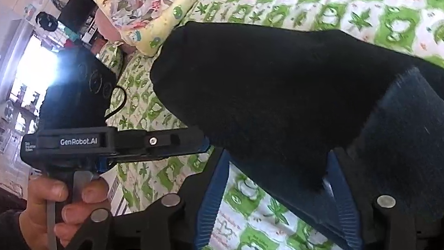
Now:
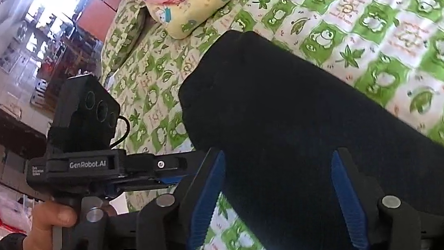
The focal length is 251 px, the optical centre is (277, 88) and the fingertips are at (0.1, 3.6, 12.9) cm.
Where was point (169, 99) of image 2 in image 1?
[147, 96]
